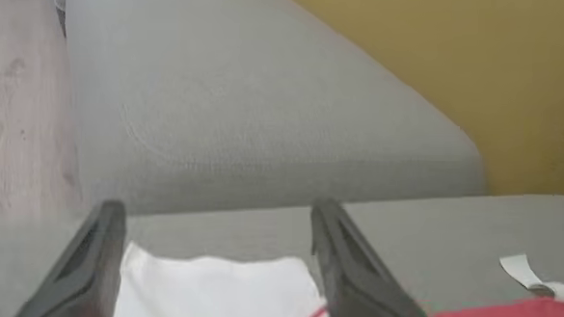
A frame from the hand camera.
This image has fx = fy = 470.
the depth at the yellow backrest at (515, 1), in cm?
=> 77.6
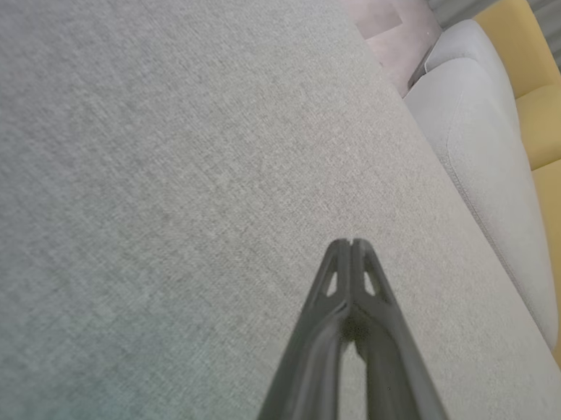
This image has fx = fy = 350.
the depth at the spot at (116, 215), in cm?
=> 12.5
